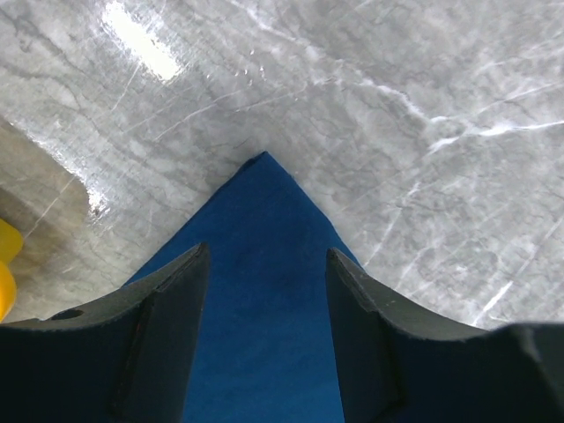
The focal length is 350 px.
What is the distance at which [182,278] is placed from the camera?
0.111 metres

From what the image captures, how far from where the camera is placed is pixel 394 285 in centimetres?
24.2

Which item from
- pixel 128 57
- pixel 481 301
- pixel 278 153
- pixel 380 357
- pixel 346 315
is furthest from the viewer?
pixel 481 301

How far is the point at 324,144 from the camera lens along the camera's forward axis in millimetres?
197

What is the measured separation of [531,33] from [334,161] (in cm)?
14.7

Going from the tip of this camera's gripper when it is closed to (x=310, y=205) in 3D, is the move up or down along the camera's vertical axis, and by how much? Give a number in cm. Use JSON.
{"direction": "up", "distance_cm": 2.2}

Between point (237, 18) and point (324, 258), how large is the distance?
0.468ft

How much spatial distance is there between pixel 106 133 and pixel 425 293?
9.09 inches

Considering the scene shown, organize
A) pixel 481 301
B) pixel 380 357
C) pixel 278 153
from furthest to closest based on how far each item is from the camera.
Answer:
pixel 481 301, pixel 278 153, pixel 380 357

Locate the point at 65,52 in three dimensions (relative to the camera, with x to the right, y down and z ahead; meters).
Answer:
(-0.096, -0.072, 0.153)

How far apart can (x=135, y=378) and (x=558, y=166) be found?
29.8cm

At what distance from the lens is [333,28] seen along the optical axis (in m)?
0.179

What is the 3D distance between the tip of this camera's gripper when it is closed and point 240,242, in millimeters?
54

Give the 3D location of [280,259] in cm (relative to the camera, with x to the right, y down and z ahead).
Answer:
(0.0, 2.8, 21.1)

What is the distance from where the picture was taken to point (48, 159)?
0.537ft

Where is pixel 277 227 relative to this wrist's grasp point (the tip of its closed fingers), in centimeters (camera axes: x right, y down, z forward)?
(0.4, -0.9, 5.4)

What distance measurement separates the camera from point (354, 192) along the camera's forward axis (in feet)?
0.694

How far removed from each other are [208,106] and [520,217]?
0.235 meters

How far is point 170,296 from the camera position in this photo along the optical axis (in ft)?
0.325

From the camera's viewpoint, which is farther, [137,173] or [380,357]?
[137,173]

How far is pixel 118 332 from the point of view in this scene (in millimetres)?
69

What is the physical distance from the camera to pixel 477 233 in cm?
24.7

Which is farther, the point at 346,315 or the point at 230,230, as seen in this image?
the point at 230,230

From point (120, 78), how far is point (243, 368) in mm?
186

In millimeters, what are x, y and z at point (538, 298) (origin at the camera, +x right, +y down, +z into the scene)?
(216, 71, 286)

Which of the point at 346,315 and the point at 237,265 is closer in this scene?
the point at 346,315

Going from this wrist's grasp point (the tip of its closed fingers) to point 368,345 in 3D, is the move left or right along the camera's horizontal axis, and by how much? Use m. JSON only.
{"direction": "right", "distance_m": 0.026}
